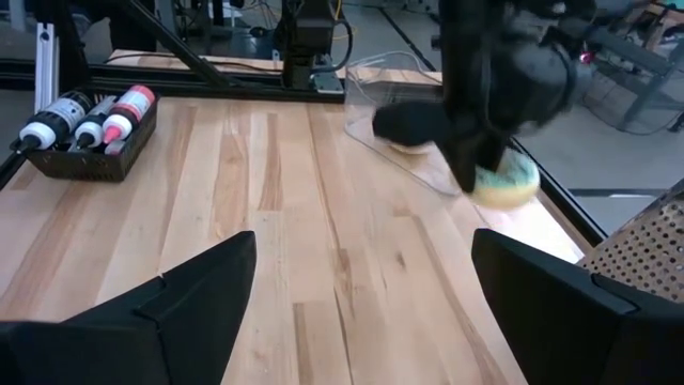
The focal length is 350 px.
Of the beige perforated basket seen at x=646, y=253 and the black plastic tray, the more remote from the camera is the black plastic tray.
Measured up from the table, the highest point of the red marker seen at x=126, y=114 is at 7.2 cm.
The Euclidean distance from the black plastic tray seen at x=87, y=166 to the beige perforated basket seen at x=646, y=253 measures 57.0 cm.
